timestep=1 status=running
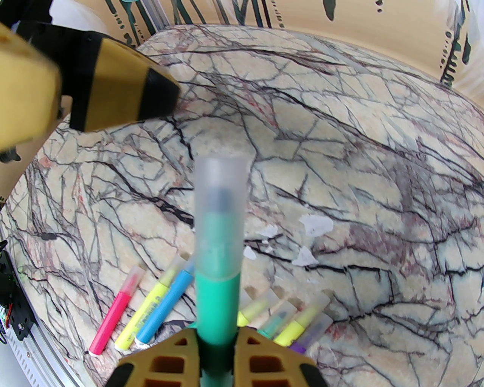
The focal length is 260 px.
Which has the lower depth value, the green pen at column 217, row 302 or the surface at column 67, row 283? the green pen at column 217, row 302
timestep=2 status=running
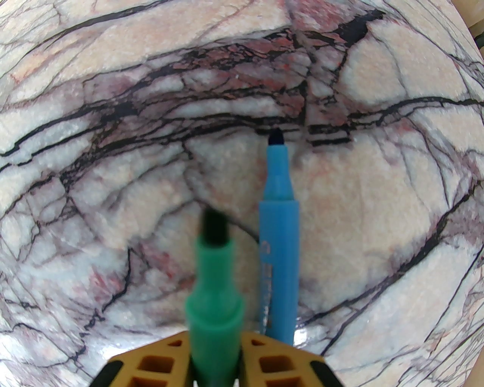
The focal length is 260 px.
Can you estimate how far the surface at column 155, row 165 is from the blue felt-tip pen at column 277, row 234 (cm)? 5.3cm
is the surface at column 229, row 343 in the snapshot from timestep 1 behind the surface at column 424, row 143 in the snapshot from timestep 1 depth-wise no
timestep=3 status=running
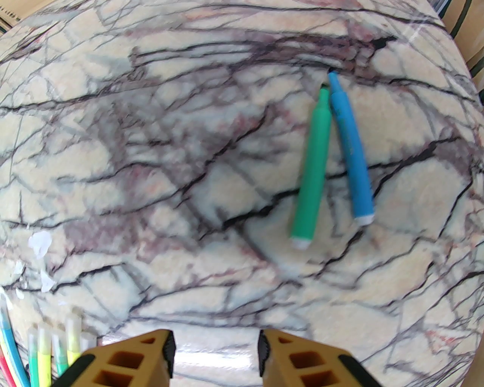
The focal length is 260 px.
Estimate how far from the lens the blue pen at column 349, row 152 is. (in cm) 15.7cm
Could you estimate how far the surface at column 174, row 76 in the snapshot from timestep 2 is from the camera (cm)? 9.7cm
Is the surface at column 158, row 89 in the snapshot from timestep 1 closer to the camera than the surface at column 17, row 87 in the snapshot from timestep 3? yes
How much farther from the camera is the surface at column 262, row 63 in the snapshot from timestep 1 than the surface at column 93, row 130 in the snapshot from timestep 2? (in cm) 29.3cm
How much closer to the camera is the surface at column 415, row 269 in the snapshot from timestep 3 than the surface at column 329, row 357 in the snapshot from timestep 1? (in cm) 2.9cm
